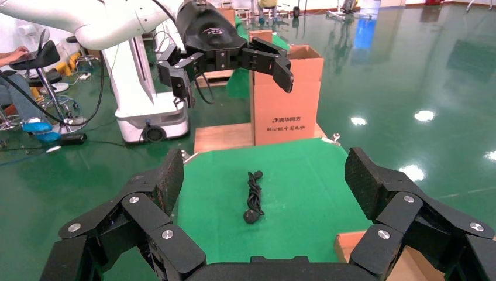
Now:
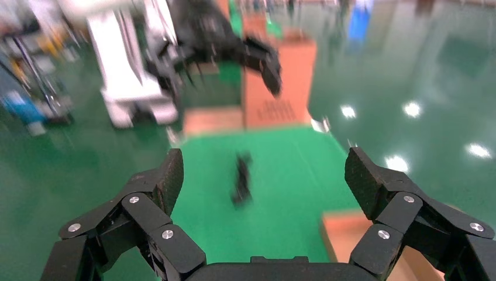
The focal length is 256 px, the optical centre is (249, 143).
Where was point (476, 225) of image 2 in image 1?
on the gripper
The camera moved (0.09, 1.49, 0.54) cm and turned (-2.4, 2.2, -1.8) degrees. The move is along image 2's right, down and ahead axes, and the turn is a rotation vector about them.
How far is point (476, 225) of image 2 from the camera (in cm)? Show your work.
Match in image 1: it moves with the camera, so can't triangulate
Estimated depth ≈ 9.0 cm
